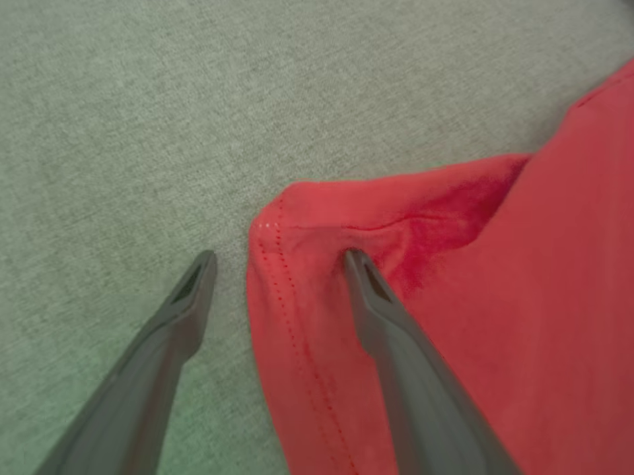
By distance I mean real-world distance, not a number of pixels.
How far apart, point to point, are the spot at x=185, y=233 and the spot at x=485, y=20? Answer: approximately 0.181 m
At what distance from the camera does the spot at x=32, y=66 appear? Answer: approximately 0.106 m
Is the spot at x=485, y=20 farther from the camera than the spot at x=185, y=233? (yes/no) Answer: yes
